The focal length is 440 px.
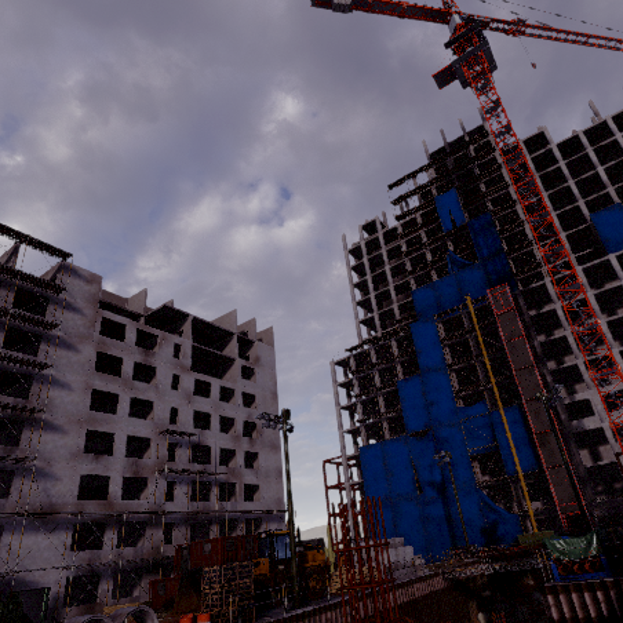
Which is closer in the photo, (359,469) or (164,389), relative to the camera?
(164,389)

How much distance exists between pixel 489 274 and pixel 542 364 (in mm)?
16800

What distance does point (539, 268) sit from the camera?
2636 inches

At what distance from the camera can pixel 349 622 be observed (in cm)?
2531

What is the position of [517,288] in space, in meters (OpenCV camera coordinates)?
(30.16, -3.19, 62.00)

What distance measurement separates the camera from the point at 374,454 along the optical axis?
62.6 metres

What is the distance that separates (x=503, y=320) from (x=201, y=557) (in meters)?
44.4

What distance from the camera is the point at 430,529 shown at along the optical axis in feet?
177

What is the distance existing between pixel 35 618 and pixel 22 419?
15579 millimetres

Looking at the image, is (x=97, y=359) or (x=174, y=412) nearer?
(x=97, y=359)

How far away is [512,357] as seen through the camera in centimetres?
5425

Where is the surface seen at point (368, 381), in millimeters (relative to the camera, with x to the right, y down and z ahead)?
(9930, 11924, 73533)

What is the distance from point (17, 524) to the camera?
35.4 meters

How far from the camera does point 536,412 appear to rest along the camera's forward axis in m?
50.2

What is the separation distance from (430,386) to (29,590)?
4752cm

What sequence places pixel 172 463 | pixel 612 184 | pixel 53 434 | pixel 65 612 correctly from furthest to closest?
pixel 612 184 > pixel 172 463 > pixel 53 434 > pixel 65 612

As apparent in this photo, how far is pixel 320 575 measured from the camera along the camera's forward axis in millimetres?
27811

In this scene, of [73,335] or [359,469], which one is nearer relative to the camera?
[73,335]

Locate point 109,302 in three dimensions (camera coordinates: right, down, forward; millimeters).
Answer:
(-23691, -893, 54726)

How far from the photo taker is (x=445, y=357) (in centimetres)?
6277

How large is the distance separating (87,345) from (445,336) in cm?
4468

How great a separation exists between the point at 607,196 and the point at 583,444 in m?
36.2

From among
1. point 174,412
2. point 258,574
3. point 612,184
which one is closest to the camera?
point 258,574
